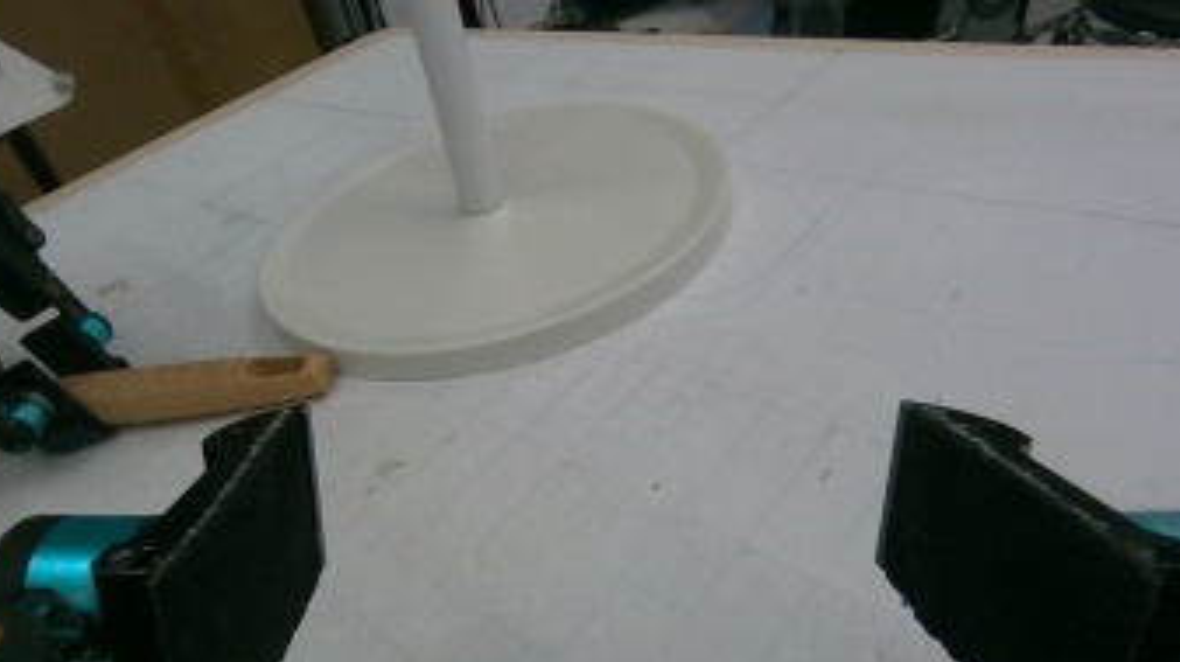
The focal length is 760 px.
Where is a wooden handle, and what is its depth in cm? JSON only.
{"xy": [169, 394], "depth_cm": 27.1}
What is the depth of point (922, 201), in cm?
28.2
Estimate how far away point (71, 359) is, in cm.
28.8
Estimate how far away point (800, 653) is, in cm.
16.2
